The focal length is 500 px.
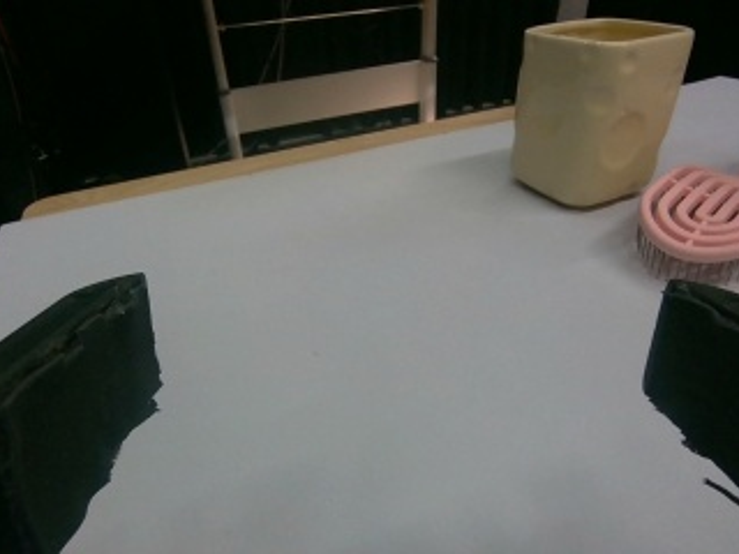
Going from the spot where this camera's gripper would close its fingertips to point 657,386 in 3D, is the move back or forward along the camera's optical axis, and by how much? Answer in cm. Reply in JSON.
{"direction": "back", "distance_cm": 2.3}

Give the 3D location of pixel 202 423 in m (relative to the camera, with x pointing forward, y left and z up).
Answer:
(0.213, 0.072, -0.063)

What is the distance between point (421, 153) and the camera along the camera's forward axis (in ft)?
1.53

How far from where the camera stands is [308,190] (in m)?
0.41

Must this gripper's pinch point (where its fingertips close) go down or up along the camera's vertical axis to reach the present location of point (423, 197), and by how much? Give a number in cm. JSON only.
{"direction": "up", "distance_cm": 6.9}

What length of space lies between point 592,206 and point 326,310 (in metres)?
0.21

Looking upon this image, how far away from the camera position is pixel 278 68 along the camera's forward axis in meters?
1.86

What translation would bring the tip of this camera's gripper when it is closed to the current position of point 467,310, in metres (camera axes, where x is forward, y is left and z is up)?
(0.158, -0.047, -0.010)

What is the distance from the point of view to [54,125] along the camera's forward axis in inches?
65.20

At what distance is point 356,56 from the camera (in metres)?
1.94

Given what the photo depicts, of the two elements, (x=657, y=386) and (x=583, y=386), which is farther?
(x=583, y=386)

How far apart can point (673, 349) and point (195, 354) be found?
0.712 ft

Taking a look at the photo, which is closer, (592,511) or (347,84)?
(592,511)

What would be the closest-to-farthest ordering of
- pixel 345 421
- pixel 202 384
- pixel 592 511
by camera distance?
1. pixel 592 511
2. pixel 345 421
3. pixel 202 384

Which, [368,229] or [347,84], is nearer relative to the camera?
[368,229]

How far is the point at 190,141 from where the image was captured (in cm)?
173.3

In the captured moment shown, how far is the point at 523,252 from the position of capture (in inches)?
12.51

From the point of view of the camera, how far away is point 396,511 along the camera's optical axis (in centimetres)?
17.8

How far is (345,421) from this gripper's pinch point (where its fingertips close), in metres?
0.11

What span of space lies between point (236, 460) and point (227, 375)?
5.0 cm

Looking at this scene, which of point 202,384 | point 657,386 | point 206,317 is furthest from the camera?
point 206,317

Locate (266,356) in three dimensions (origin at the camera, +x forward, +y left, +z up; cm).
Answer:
(24.7, 5.1, -3.9)

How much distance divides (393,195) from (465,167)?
0.260 ft

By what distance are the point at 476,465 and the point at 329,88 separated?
5.772 feet

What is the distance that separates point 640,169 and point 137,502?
1.189 feet

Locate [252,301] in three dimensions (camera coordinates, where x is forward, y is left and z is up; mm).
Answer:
(285, 67, -14)

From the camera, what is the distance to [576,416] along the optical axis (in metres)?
0.21
